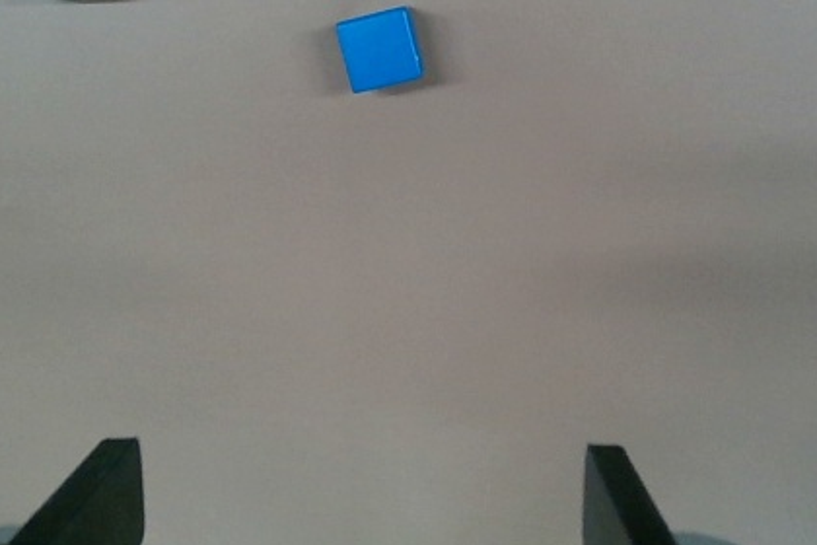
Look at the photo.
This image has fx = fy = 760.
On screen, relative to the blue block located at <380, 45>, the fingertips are lower.
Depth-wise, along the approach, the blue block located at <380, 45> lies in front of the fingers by 36.4 centimeters.
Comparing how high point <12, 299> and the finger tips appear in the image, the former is higher.
